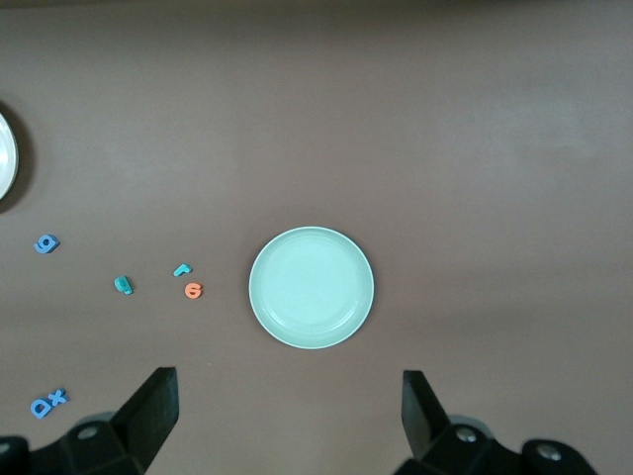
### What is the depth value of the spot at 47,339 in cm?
From where the picture was taken, the spot at 47,339 is about 64.1 centimeters away.

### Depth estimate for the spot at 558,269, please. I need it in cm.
The estimated depth of the spot at 558,269 from the camera is 62.9 centimeters.

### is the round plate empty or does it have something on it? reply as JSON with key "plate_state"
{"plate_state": "empty"}

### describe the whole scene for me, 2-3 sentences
A plain grey-brown surface seen from above, with a round mint-green plate near the middle and a few small blue, teal and orange letter-shaped pieces scattered to its left. Part of a white round object pokes in at the left edge. Two black gripper fingers reach in from the bottom.

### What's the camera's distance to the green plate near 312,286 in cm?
In camera coordinates, the green plate near 312,286 has a depth of 62.9 centimeters.

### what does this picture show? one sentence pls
A top-down gripper-camera view of a pale green plate and some small colourful letter shapes on a plain grey-brown surface.

